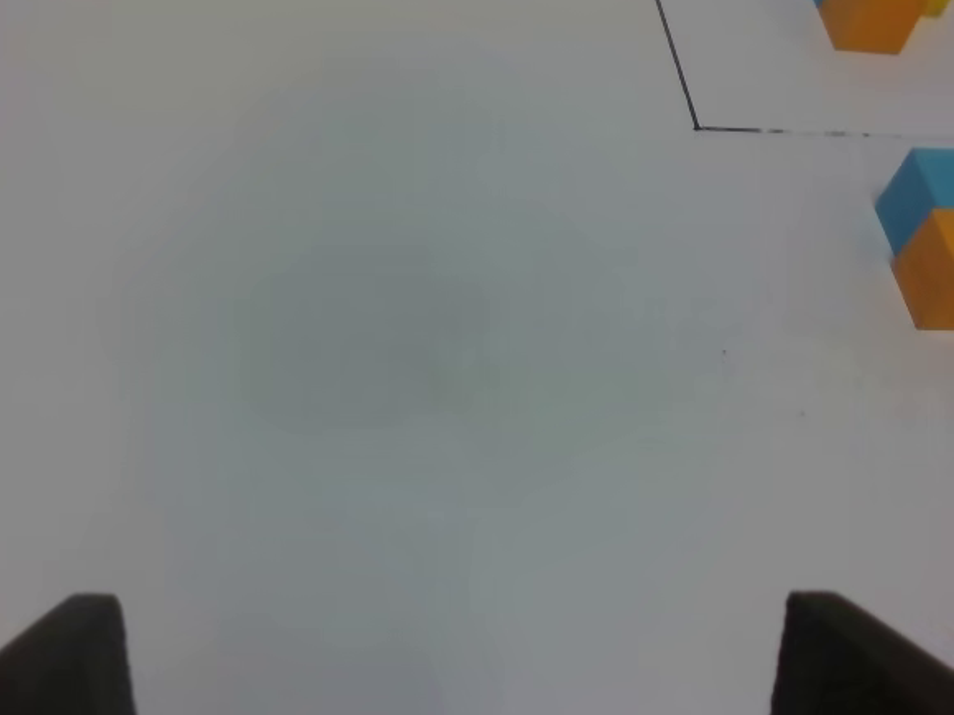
Relative to the hand, does the blue block at <923, 186> fall on the left or right? Answer in a sentence. To center on the blue block at <923, 186>, the arm must translate right.
Along the approach axis only, how far from the fingertips to the blue block at <923, 186>? Answer in a sentence. The forward distance from the fingertips along the gripper's axis to the blue block at <923, 186> is 0.368 metres.
